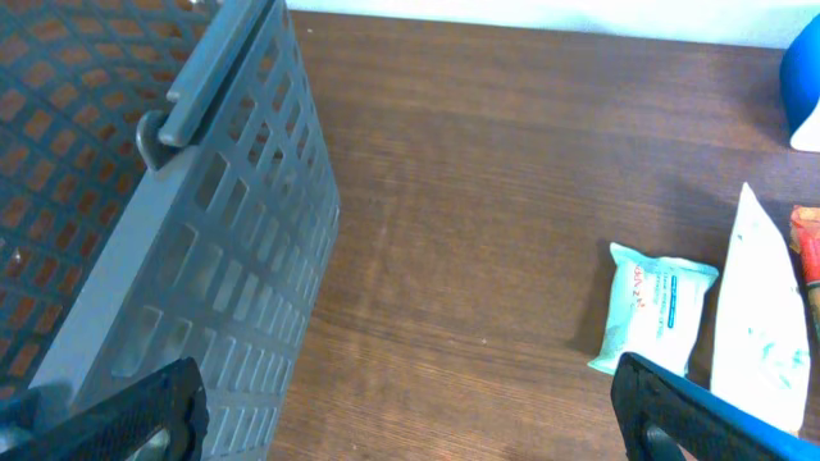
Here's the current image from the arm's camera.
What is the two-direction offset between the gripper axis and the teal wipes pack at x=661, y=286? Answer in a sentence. The sideways and vertical offset from the gripper's axis to the teal wipes pack at x=661, y=286 is 20 centimeters to the right and 12 centimeters down.
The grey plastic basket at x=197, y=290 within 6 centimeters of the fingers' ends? no
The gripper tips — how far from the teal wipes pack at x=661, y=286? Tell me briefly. About 32 centimeters straight-line.
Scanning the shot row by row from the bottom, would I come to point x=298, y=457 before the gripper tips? Yes.
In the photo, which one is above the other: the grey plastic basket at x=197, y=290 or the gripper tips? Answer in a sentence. The grey plastic basket at x=197, y=290 appears above the gripper tips in the photo.
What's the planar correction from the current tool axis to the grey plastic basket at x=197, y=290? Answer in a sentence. It's 9 centimeters to the left and 3 centimeters down.
